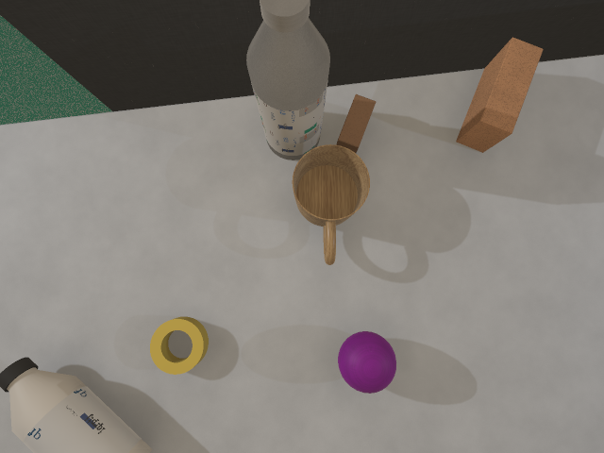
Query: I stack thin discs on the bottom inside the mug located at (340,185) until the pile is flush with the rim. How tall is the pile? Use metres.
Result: 0.055
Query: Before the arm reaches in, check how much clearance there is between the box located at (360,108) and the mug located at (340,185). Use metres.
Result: 0.016
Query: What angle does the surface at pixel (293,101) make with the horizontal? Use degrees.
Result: 89
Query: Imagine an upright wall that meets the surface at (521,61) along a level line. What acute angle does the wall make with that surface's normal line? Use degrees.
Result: 0
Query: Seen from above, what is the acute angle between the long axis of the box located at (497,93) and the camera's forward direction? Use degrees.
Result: 23
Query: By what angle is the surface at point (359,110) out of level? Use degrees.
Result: 0
